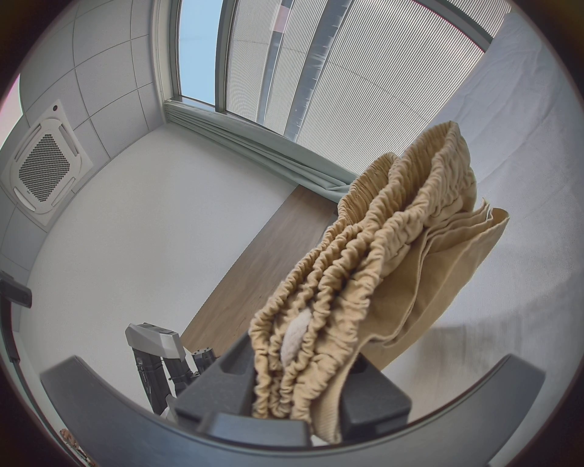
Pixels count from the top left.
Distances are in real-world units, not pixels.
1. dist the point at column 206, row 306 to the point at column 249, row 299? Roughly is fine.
~0.26 m
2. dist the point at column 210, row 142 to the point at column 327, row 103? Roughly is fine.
~1.29 m
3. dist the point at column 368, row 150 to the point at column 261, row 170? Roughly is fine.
~0.94 m
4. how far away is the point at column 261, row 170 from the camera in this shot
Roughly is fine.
~1.41 m
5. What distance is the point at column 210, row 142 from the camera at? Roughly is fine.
~1.46 m
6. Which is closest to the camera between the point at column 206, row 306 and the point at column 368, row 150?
the point at column 206, row 306
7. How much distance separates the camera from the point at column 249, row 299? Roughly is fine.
~0.88 m
